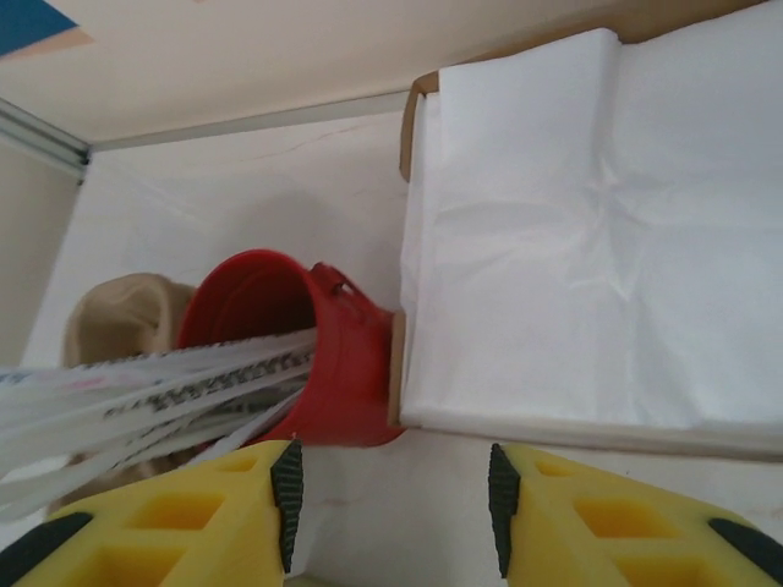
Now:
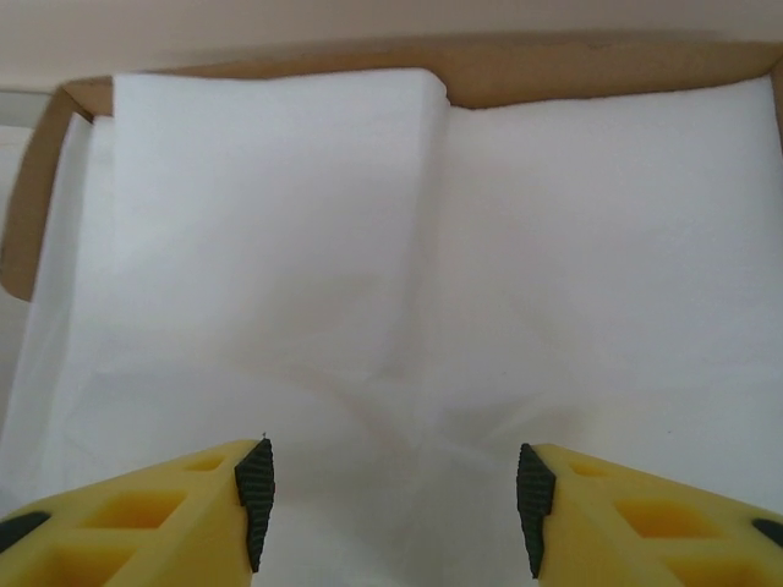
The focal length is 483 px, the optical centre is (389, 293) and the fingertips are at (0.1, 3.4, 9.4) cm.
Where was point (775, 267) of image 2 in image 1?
out of view
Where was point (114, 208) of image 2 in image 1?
[440, 135]
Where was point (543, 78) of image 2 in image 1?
[685, 11]
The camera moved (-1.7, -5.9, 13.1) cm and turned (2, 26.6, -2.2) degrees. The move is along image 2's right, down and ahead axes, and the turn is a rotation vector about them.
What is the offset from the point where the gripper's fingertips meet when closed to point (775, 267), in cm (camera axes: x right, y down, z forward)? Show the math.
Same point in image 1: out of view, so can't triangulate
Depth ≈ 12.1 cm
Right of the camera = (x - centre x) · depth / focal length = (775 - 389) · 12.1 / 483 = 9.7 cm
Down from the camera = (y - centre y) · depth / focal length = (267 - 293) · 12.1 / 483 = -0.7 cm
From the fingertips = (right, down, depth) - fingertips = (9.7, -0.7, 12.1) - (0.1, 3.4, 9.4) = (9.6, -4.1, 2.7) cm
Between the fingers? no
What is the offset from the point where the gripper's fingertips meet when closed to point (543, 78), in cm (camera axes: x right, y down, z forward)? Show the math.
Same point in image 1: (685, 11)
Lens distortion: small
Without the rotation = (685, 11) rotated by (-2, -26.6, 2.2) degrees = (436, 78)
Parallax in x = 436 - 543 = -107 px
Pixels from centre = 436 - 389 = 47 px
Depth = (focal length · move right - pixels from centre · move ahead) / parallax = (483 · (-1.7) - 47 · 13.1) / (-107) = (-821.1 - 615.7) / (-107) = -1436.8 / (-107) = 13.4 cm
Right of the camera = (x - centre x) · depth / focal length = (543 - 389) · 13.4 / 483 = 4.3 cm
Down from the camera = (y - centre y) · depth / focal length = (78 - 293) · 13.4 / 483 = -6.0 cm
From the fingertips = (right, down, depth) - fingertips = (4.3, -6.0, 13.4) - (0.1, 3.4, 9.4) = (4.2, -9.4, 4.0) cm
Between the fingers? no
